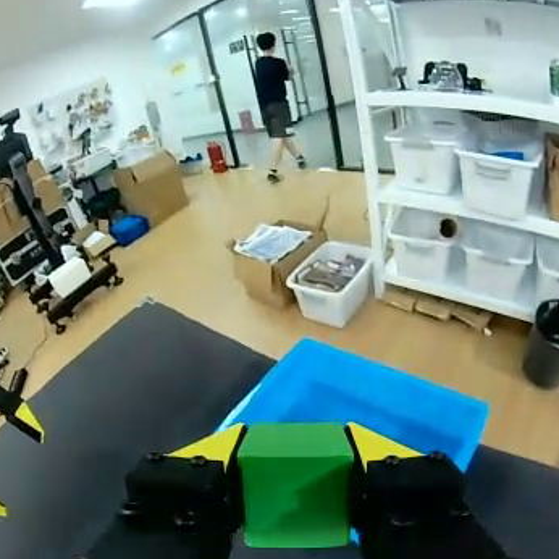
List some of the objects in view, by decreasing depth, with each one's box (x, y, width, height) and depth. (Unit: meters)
1. red fire extinguisher: [207, 142, 21, 32]; 3.755 m
2. cardboard box: [113, 152, 76, 74]; 2.758 m
3. cardboard box: [228, 221, 100, 88]; 1.671 m
4. white plastic bin: [286, 241, 87, 87]; 1.517 m
5. white plastic bin: [388, 208, 66, 73]; 1.394 m
6. white plastic bin: [462, 221, 73, 80]; 1.183 m
7. white plastic bin: [385, 121, 84, 73]; 1.160 m
8. white plastic bin: [457, 139, 87, 79]; 0.977 m
9. blue plastic bin: [223, 339, 267, 131]; 0.427 m

